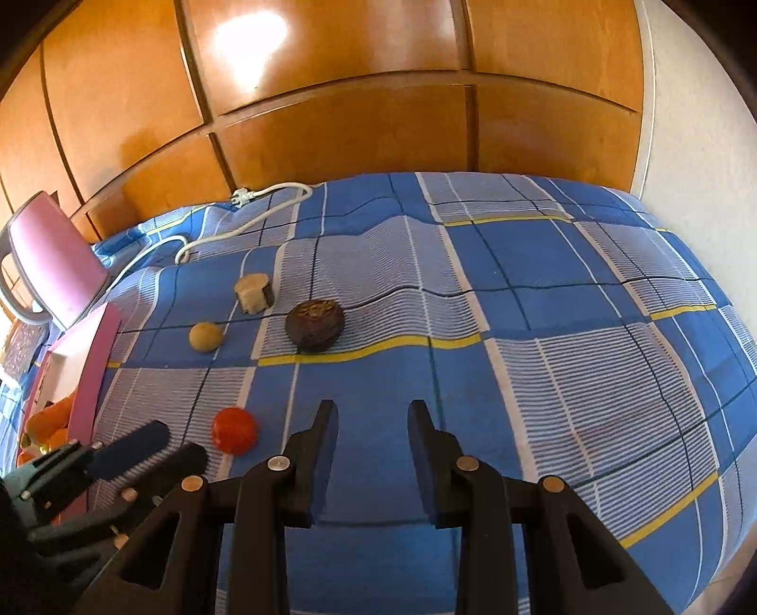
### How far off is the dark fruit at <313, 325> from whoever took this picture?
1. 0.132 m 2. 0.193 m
2. 0.193 m

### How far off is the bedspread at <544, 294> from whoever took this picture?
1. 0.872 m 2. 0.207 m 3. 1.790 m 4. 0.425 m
2. 0.207 m

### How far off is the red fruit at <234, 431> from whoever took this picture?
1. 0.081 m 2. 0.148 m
2. 0.148 m

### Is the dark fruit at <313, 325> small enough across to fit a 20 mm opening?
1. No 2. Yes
1. No

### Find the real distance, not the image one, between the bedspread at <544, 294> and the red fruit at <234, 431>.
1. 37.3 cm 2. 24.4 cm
2. 24.4 cm

